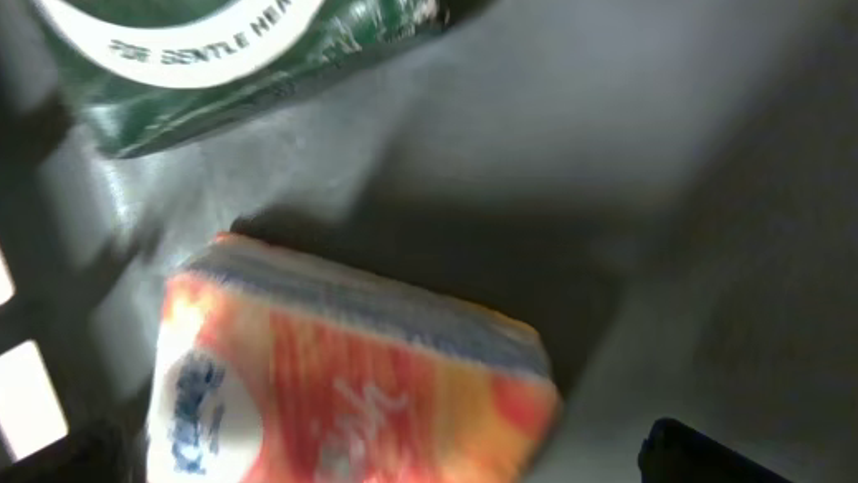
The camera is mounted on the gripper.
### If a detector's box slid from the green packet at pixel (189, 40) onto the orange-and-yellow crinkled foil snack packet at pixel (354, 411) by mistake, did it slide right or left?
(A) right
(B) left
(A) right

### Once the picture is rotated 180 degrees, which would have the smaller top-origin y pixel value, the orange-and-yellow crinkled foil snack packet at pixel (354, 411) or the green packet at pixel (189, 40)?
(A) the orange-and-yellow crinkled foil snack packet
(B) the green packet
(A) the orange-and-yellow crinkled foil snack packet

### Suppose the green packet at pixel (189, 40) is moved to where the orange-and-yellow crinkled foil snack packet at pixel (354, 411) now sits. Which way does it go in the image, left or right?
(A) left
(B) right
(B) right

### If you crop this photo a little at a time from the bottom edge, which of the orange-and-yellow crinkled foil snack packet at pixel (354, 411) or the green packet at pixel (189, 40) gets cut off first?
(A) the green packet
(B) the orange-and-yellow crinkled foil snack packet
(B) the orange-and-yellow crinkled foil snack packet

